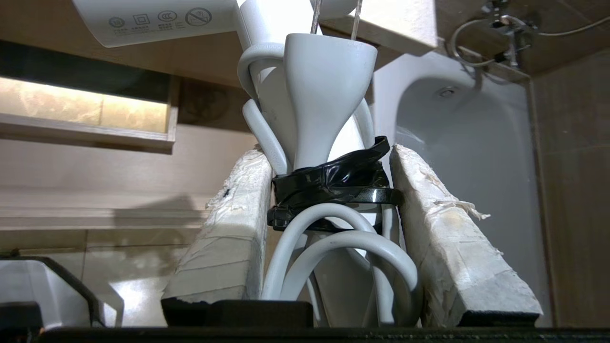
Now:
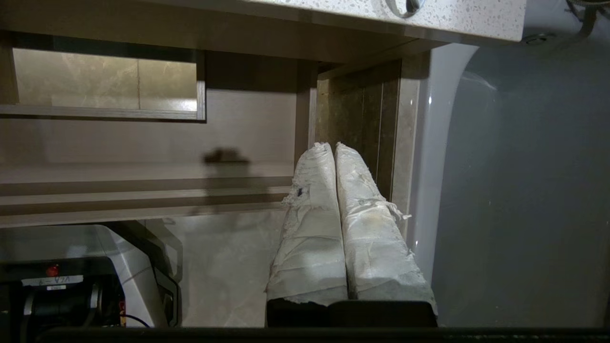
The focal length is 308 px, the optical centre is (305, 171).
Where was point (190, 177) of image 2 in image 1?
[148, 209]
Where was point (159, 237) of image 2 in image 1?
[99, 294]
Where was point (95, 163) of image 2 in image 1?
[41, 188]
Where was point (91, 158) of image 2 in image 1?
[38, 182]
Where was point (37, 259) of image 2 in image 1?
out of view
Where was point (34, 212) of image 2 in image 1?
out of view
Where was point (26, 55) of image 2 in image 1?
out of view
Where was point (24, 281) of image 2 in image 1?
out of view
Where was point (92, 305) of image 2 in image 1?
out of view
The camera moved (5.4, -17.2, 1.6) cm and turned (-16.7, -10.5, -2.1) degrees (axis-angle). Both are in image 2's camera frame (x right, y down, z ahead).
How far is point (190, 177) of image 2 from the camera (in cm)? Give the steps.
In image 1: (148, 209)
Lens distortion: small
Corrected for the turn = (148, 209) rotated by (16.7, 10.5, 2.1) degrees = (213, 114)
Parallax in y = 114 - 177 = -63 px
Pixels from centre = 114 - 171 = -57 px
Depth = (focal length * move down - pixels from centre * move ahead) / parallax = (308 * (-17.2) - (-57) * 1.6) / (-63) = (-5297.6 - (-91.2)) / (-63) = -5206.4 / (-63) = 82.6 cm
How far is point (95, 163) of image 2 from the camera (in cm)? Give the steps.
In image 1: (41, 188)
Lens distortion: small
Corrected for the turn = (41, 188) rotated by (16.7, 10.5, 2.1) degrees = (122, 92)
Parallax in y = 92 - 163 = -71 px
Pixels from centre = 92 - 171 = -79 px
Depth = (focal length * move down - pixels from centre * move ahead) / parallax = (308 * (-17.2) - (-79) * 1.6) / (-71) = (-5297.6 - (-126.4)) / (-71) = -5171.2 / (-71) = 72.8 cm
